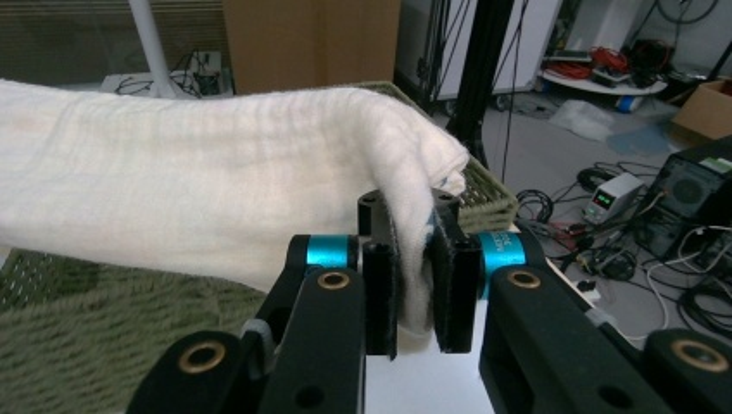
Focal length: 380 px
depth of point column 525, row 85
2268 mm.

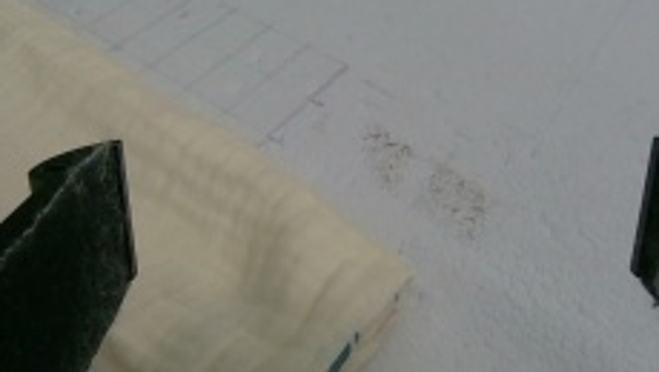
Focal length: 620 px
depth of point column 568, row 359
166 mm.

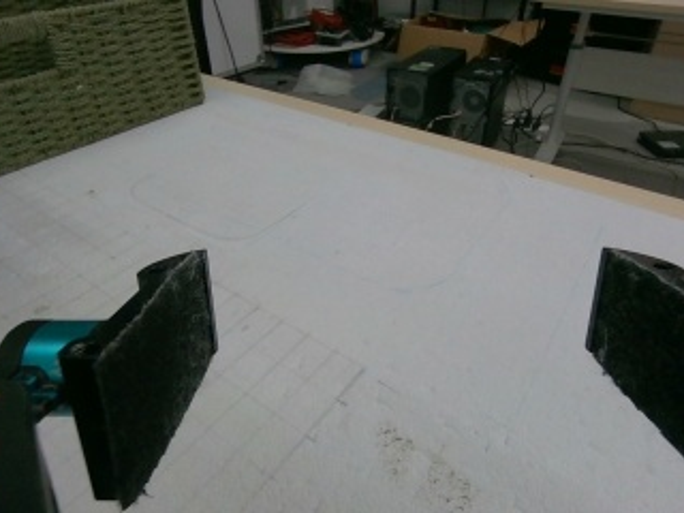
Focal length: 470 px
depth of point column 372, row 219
352 mm.

